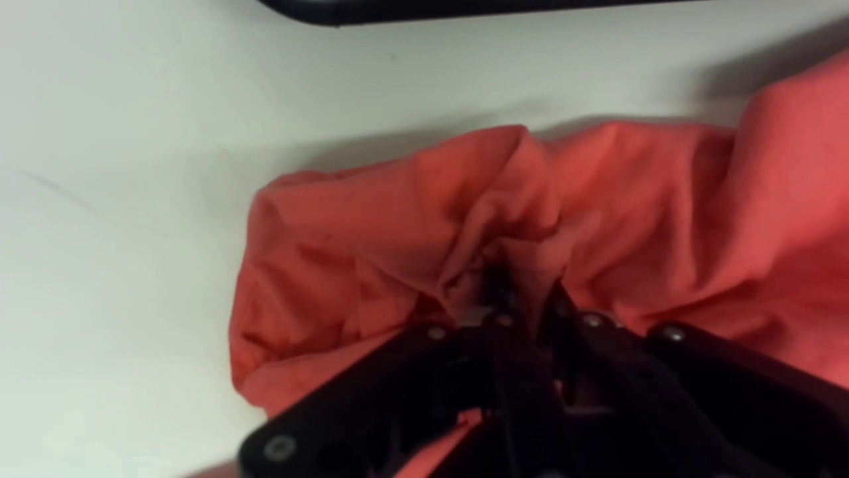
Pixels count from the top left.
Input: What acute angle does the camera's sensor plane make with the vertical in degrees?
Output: about 79 degrees
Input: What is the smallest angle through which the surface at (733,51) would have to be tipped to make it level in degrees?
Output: about 0 degrees
